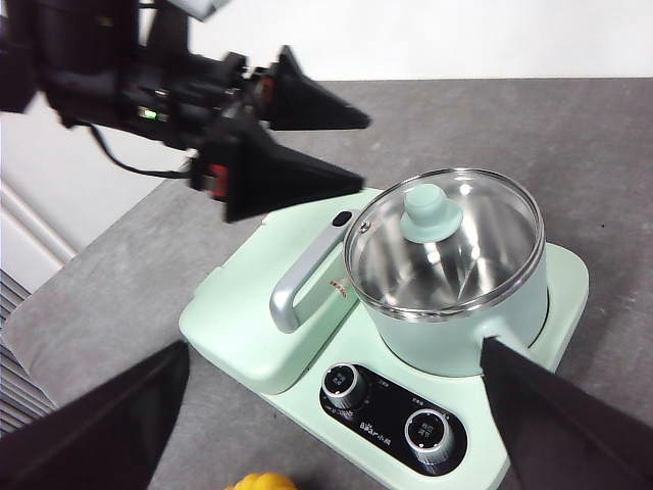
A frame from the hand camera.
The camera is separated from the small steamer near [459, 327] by 325 mm.
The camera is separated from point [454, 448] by 334 mm.
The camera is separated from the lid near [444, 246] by 347 mm.
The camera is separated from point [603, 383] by 385 mm.
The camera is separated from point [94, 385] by 602 mm.
